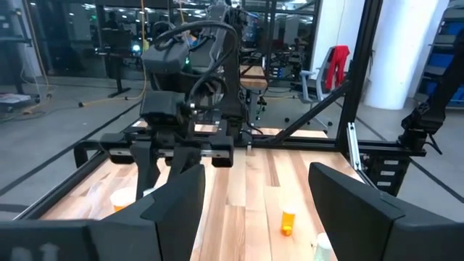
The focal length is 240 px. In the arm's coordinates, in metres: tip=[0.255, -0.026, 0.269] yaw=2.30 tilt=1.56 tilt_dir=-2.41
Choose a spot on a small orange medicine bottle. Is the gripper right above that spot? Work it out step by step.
Small orange medicine bottle: pixel (288, 213)
Spot straight below the gripper: below the image
Offset right in the image ≈ 0.103 m
Offset up in the image ≈ 0.255 m
Image right, in the arm's axes = (cos(yaw), sin(yaw)) = (cos(2.30), sin(2.30)) = (-0.666, 0.746)
Image up, in the arm's axes = (-sin(yaw), cos(yaw)) = (-0.746, -0.666)
Move = offset right × image right + offset up × image up = 0.103 × (-0.666, 0.746) + 0.255 × (-0.746, -0.666) = (-0.259, -0.093) m
New position = tip + move = (0.255, -0.026) + (-0.259, -0.093) = (-0.004, -0.119) m
Length of the move = √((-0.259)² + (-0.093)²) = 0.275 m
Lined up (within 0.02 m)? 0.275 ≥ 0.02, so no
